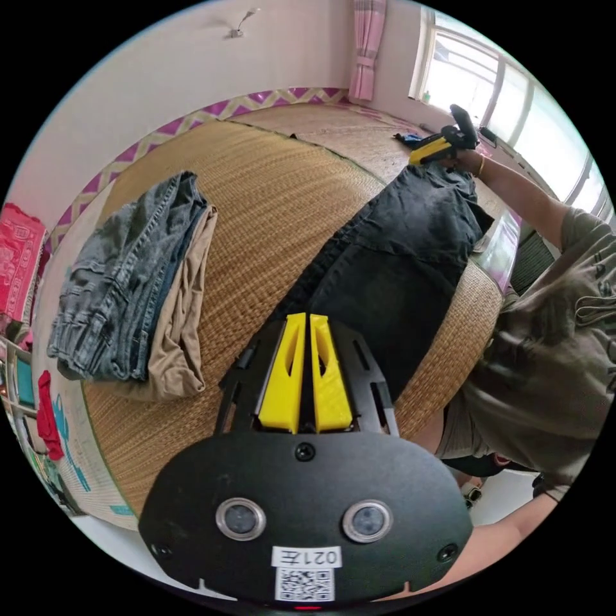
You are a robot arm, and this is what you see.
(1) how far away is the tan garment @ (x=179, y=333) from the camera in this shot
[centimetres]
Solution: About 30.7 centimetres from the camera.
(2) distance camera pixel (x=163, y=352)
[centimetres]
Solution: The camera is 27.1 centimetres from pixel (x=163, y=352).
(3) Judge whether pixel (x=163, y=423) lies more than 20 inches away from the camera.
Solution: No.
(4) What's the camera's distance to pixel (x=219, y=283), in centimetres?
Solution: About 36.3 centimetres.
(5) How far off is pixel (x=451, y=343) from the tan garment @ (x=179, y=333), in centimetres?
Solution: The distance is about 56.1 centimetres.
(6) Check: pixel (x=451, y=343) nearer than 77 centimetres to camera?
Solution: Yes.
